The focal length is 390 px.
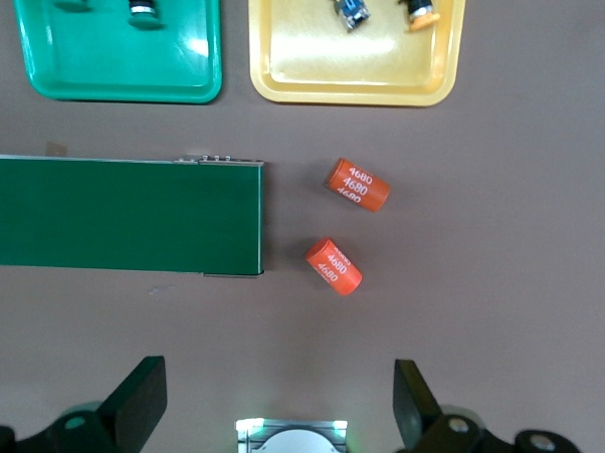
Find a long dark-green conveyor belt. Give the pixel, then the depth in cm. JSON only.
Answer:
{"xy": [120, 213], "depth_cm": 51.5}

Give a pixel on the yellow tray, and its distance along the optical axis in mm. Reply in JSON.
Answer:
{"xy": [358, 73], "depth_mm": 522}

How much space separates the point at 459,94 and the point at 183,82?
37.7 cm

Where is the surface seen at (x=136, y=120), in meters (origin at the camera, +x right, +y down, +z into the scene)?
(-0.233, -0.149, 0.546)

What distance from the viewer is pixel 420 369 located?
26.09 inches

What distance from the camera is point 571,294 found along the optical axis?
0.614m

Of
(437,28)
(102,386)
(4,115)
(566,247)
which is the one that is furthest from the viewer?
(102,386)

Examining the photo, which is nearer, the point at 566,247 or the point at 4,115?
the point at 4,115

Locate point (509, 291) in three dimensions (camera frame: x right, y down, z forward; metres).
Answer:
(0.332, 0.105, 0.615)

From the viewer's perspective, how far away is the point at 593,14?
1.620 ft

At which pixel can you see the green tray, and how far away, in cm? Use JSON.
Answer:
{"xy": [126, 69], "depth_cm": 52.6}

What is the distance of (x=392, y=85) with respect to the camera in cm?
52.5

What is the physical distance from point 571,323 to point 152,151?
71.7 centimetres

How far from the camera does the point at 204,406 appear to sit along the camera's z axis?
2.277 feet

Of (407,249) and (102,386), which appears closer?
(407,249)

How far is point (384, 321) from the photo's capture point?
2.088ft

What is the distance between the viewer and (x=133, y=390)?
0.408 ft

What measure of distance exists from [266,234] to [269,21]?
0.294m

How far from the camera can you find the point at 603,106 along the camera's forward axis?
52.7cm

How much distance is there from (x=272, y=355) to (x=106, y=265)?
30.1 cm
